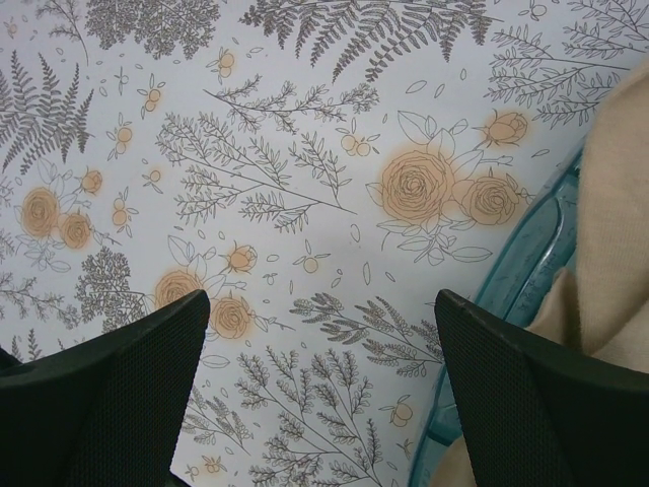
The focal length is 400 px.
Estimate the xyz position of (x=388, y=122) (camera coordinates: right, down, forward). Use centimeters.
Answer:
(3.7, -7.3, 23.2)

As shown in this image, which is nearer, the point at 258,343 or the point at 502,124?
the point at 502,124

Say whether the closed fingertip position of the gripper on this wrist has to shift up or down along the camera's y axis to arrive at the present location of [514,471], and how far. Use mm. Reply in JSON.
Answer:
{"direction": "down", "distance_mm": 30}

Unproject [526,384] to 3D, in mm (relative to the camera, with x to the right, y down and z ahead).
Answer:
(42, 28, 82)

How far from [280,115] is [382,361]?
0.535 ft

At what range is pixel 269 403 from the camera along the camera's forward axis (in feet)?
0.809

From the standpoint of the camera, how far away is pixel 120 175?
288 mm

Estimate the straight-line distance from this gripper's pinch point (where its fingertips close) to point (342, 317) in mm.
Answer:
89

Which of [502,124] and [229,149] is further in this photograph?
[229,149]

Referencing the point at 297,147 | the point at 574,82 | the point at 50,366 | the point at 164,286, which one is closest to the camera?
the point at 50,366

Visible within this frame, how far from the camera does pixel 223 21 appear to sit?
0.878ft

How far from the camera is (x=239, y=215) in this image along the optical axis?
25.8cm

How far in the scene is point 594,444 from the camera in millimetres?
61

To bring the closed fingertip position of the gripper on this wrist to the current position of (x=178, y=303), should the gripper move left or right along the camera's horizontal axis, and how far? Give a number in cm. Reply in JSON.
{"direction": "left", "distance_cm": 4.5}

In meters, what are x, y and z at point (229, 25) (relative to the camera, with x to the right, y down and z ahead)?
(-0.064, -0.150, 0.266)

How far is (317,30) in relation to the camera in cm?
24.7

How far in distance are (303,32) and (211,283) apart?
171 millimetres

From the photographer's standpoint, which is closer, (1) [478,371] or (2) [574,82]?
(1) [478,371]

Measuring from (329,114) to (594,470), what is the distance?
8.58 inches

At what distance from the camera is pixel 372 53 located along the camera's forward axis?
23.6 cm

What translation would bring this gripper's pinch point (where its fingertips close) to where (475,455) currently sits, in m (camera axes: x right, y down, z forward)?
(0.043, 0.039, -0.039)

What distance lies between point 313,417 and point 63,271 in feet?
0.721

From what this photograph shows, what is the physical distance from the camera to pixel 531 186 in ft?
0.681

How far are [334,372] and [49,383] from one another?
0.185 meters

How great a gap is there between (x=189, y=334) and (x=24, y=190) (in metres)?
0.284

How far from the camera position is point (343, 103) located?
0.240 metres

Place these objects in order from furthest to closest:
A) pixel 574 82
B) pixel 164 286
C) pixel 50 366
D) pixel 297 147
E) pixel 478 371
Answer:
pixel 164 286 > pixel 297 147 > pixel 574 82 > pixel 478 371 > pixel 50 366
